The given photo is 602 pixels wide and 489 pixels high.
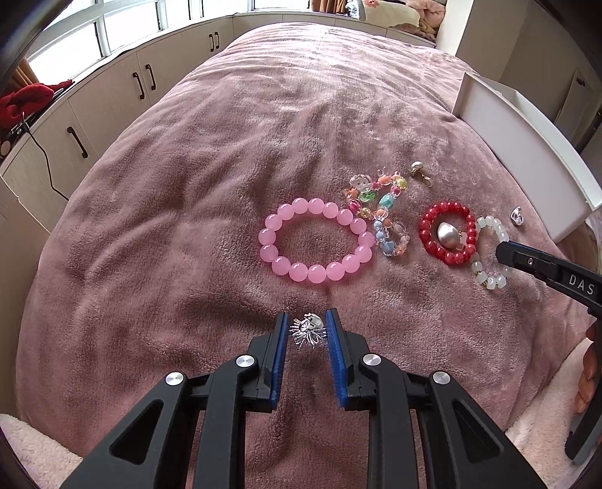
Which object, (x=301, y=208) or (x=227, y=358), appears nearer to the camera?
(x=227, y=358)

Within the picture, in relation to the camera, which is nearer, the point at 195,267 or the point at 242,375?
the point at 242,375

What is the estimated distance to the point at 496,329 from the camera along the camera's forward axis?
0.14m

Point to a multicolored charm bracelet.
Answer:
(380, 211)

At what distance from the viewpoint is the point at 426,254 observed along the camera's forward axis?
0.529 ft

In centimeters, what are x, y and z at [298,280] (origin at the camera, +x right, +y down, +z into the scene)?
(-0.3, 1.3, 14.6)

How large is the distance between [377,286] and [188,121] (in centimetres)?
24.6

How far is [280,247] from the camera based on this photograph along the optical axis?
6.10 inches

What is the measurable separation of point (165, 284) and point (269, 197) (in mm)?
97

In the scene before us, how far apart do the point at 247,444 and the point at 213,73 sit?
17.83 inches

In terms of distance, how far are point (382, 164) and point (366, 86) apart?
18.6 cm

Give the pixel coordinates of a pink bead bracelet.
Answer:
(316, 241)

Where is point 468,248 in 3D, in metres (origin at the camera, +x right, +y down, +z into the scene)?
(0.143, -0.010, 0.164)

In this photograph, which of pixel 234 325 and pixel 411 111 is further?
pixel 411 111

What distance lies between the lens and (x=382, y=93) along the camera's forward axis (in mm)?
259

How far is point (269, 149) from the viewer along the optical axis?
185mm

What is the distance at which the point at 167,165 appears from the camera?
6.60 inches

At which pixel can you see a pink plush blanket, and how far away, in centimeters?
[211, 158], 17.5 centimeters

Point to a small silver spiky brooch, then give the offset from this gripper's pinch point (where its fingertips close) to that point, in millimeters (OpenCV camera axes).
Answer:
(307, 332), offset (3, 8, 1)

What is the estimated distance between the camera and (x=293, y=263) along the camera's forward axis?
15.0 centimetres

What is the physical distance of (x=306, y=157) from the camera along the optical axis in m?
0.18
